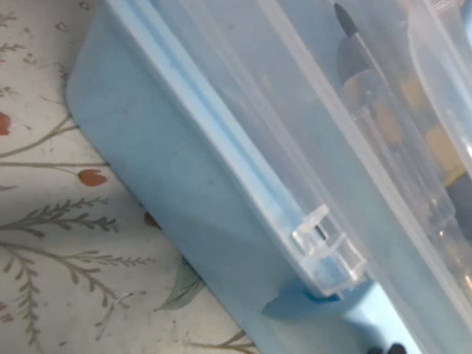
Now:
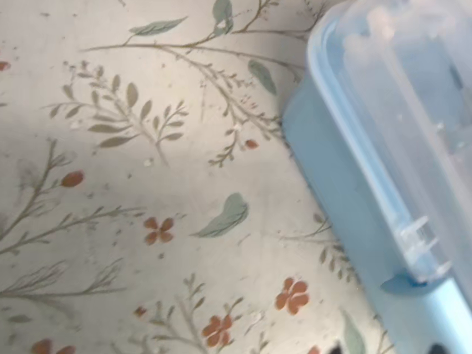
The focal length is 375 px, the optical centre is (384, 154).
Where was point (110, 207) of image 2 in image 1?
out of view
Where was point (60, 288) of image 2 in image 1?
out of view
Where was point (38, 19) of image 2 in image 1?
out of view
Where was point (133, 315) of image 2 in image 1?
out of view
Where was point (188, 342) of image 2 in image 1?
out of view
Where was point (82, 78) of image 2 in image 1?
out of view
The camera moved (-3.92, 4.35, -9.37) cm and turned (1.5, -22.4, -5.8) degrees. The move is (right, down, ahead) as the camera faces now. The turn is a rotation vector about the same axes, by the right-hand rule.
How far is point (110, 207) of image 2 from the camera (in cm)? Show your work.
Match in image 1: out of view, so can't triangulate
Depth by eye ≈ 16.1 cm
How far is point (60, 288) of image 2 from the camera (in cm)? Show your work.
Match in image 1: out of view, so can't triangulate
Depth by eye ≈ 14.5 cm
